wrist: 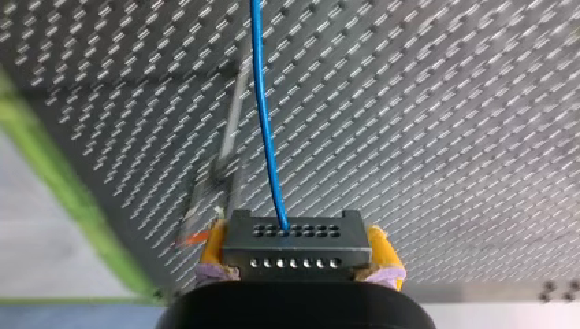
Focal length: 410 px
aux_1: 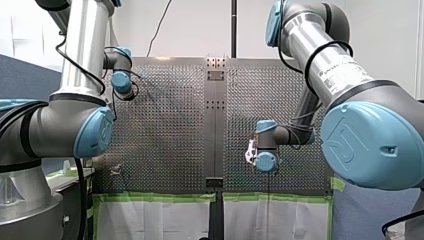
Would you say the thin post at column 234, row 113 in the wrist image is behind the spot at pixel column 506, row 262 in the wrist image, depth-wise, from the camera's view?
No
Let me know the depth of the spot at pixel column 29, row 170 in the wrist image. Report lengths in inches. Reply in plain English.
The estimated depth of the spot at pixel column 29, row 170 in the wrist image from the camera is 16.6 inches.
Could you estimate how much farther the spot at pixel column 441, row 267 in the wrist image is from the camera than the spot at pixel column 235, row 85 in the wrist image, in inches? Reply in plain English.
The front-to-back separation from the spot at pixel column 235, row 85 in the wrist image back to the spot at pixel column 441, row 267 in the wrist image is 8.2 inches.
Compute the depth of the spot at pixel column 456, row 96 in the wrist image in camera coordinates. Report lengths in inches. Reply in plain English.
From the lens, the spot at pixel column 456, row 96 in the wrist image is about 12.8 inches away.
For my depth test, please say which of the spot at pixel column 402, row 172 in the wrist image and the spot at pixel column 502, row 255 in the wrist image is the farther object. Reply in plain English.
Depth comparison of the spot at pixel column 402, row 172 in the wrist image and the spot at pixel column 502, row 255 in the wrist image: the farther is the spot at pixel column 502, row 255 in the wrist image.
